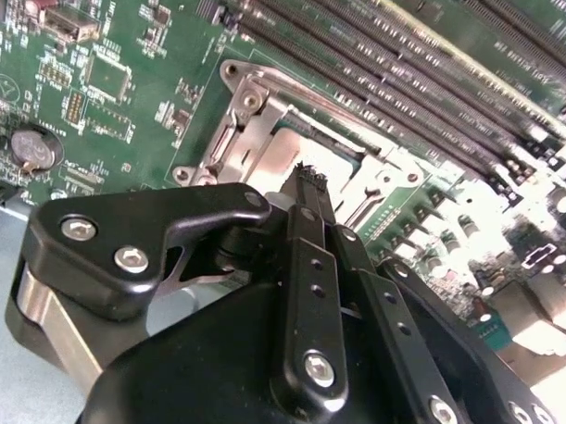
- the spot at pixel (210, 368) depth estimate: 6.2 centimetres
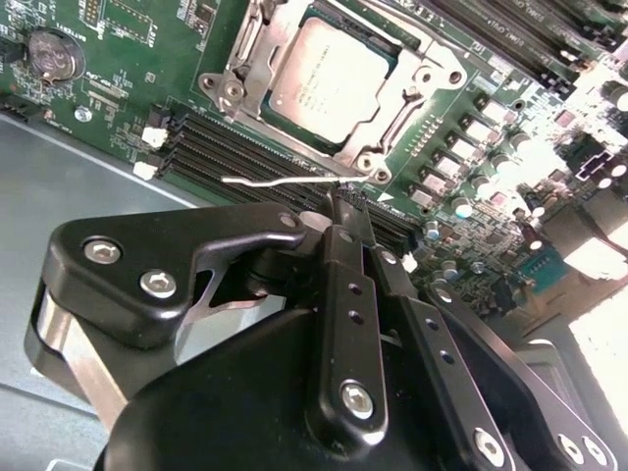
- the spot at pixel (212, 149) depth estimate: 19.4 centimetres
